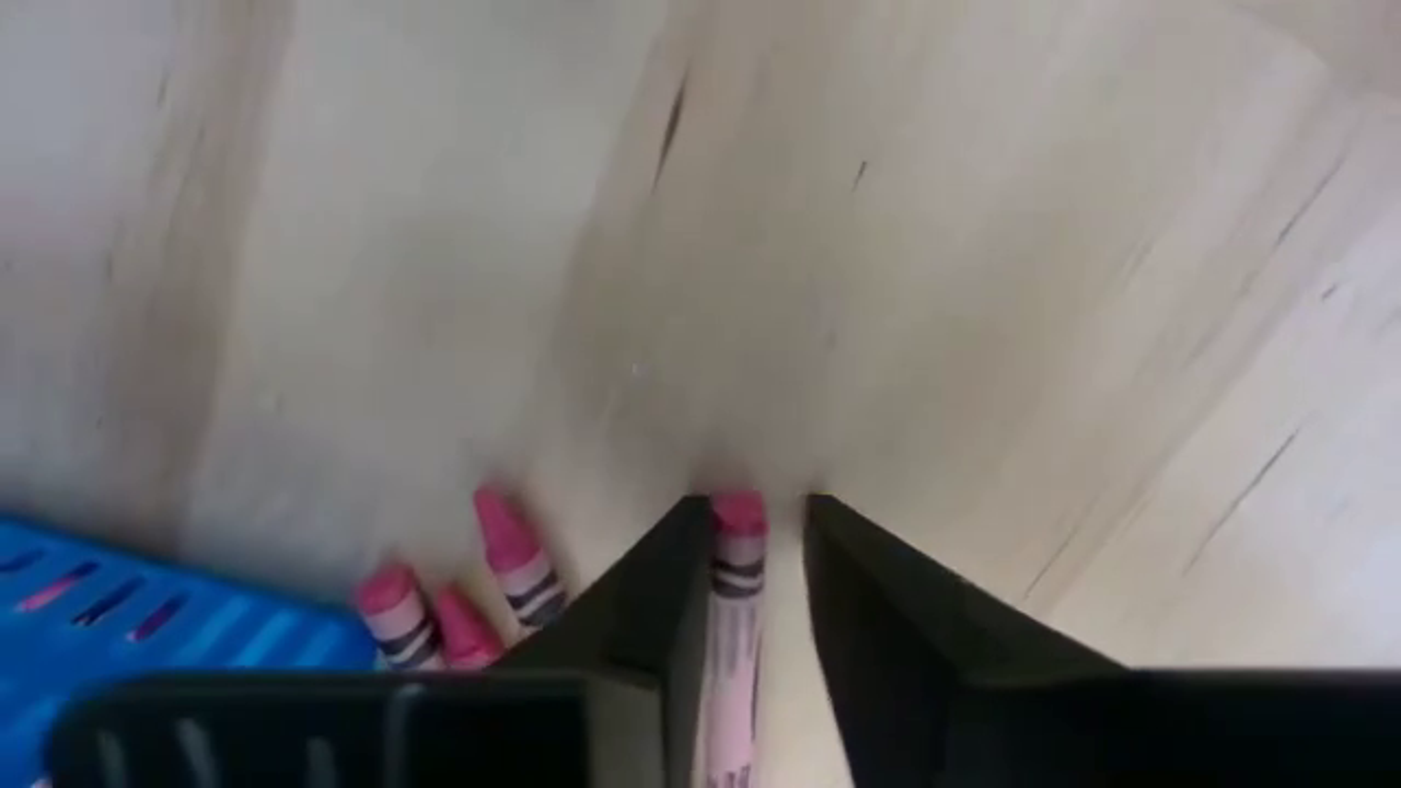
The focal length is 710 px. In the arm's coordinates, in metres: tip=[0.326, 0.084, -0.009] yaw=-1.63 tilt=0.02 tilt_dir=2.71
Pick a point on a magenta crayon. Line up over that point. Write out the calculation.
Magenta crayon: pixel (736, 574)
Where the gripper would land: (765, 517)
Offset right in the picture ≈ -0.005 m
Offset up in the picture ≈ -0.008 m
Picture right, in the arm's axes = (cos(yaw), sin(yaw)) = (cos(-1.63), sin(-1.63)) = (-0.059, -0.998)
Picture up, in the arm's axes = (-sin(yaw), cos(yaw)) = (0.998, -0.059)
Move = offset right × picture right + offset up × picture up = -0.005 × (-0.059, -0.998) + (-0.008) × (0.998, -0.059) = (-0.008, 0.005) m
Target = tip + move = (0.326, 0.084) + (-0.008, 0.005) = (0.318, 0.089) m
Length of the move = √((-0.008)² + 0.005²) = 0.009 m
Already lined up (within 0.02 m)? 0.009 < 0.02, so yes
